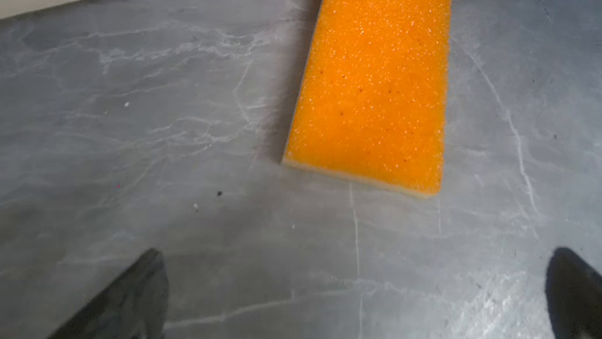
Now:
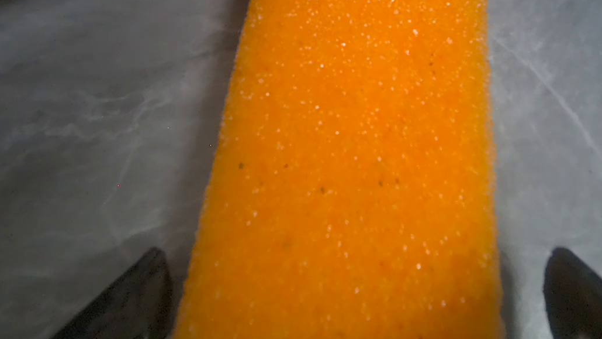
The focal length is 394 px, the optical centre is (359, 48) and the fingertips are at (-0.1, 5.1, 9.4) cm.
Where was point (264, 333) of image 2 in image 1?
[329, 147]
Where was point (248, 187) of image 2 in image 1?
[324, 82]
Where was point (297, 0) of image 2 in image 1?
out of view
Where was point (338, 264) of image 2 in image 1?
[367, 124]
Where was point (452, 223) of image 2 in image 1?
[423, 114]
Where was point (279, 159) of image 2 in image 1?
[339, 73]
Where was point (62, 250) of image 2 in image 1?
[211, 110]
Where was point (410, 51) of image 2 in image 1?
[408, 31]
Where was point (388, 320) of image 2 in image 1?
[390, 150]
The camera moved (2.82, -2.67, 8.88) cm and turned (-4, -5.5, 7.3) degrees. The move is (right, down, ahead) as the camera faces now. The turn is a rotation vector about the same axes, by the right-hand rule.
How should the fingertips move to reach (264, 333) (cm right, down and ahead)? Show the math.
In image 1: (329, 147)
Lens distortion: small
Without the rotation = (329, 147) rotated by (4, 5.5, -7.3) degrees = (378, 119)
Parallax in y = 119 - 333 = -214 px
Pixels from centre = 119 - 48 = 71 px
Depth = (focal length × move down - pixels from centre × move ahead) / parallax = (394 × (-2.67) - 71 × 8.88) / (-214) = (-1051.98 - 630.48) / (-214) = -1682.46 / (-214) = 7.9 cm
Right of the camera ≈ -1.9 cm
Down from the camera ≈ 5.3 cm
Offset = (right, down, depth) - fingertips = (-1.9, 5.3, 7.9) - (-0.1, 5.1, 9.4) = (-1.8, 0.2, -1.5) cm
Would closing now pinch that exact spot? yes
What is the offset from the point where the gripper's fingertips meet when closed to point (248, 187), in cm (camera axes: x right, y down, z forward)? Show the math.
In image 1: (324, 82)
Lens distortion: small
Without the rotation = (324, 82) rotated by (4, 5.5, -7.3) degrees = (365, 56)
Parallax in y = 56 - 187 = -131 px
Pixels from centre = 56 - 48 = 8 px
Depth = (focal length × move down - pixels from centre × move ahead) / parallax = (394 × (-2.67) - 8 × 8.88) / (-131) = (-1051.98 - 71.04) / (-131) = -1123.02 / (-131) = 8.6 cm
Right of the camera ≈ -2.4 cm
Down from the camera ≈ 2.8 cm
Offset = (right, down, depth) - fingertips = (-2.4, 2.8, 8.6) - (-0.1, 5.1, 9.4) = (-2.3, -2.3, -0.8) cm
Would closing now pinch that exact spot? no
